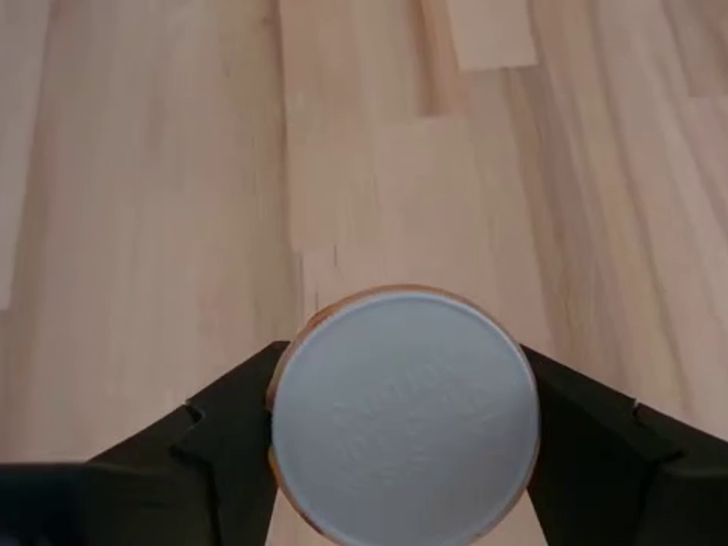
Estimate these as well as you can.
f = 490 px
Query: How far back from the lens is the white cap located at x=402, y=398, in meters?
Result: The camera is 0.084 m from the white cap located at x=402, y=398.
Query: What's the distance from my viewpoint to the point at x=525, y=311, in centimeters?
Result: 21.9 cm, roughly.
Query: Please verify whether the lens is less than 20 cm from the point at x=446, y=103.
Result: no
